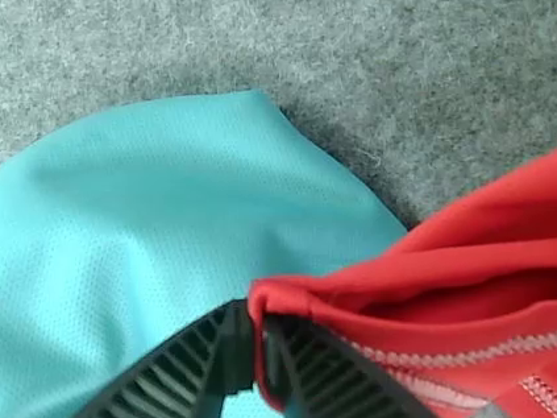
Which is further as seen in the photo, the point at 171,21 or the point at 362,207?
the point at 171,21

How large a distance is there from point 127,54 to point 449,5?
0.120 metres

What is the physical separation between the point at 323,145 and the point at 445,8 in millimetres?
61

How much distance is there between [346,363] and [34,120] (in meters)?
0.185

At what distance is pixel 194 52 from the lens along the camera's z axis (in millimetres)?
223

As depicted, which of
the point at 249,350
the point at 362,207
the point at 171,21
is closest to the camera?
the point at 249,350

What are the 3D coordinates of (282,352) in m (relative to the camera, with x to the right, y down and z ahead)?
(0.001, 0.028, 0.113)

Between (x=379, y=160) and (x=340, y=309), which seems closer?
(x=340, y=309)

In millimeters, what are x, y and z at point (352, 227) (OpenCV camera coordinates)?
(23, 6, 186)

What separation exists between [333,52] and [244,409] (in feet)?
0.404

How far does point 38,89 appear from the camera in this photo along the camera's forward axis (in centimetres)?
24.0

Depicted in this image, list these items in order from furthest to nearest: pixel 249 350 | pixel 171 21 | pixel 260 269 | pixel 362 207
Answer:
pixel 171 21 > pixel 362 207 > pixel 260 269 > pixel 249 350

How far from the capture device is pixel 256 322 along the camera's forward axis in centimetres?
12.8

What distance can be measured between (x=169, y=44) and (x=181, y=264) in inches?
3.98

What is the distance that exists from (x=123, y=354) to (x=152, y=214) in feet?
0.128

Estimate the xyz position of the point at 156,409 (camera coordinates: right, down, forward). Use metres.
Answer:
(-0.020, 0.032, 0.096)

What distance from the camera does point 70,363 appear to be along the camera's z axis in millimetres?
162

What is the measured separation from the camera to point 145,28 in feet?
0.745

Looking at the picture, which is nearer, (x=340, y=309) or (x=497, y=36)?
(x=340, y=309)

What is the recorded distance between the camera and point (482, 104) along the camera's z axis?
19.8cm

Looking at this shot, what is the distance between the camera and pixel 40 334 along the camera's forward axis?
16.3cm

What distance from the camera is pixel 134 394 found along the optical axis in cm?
9.9

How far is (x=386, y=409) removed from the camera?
95mm
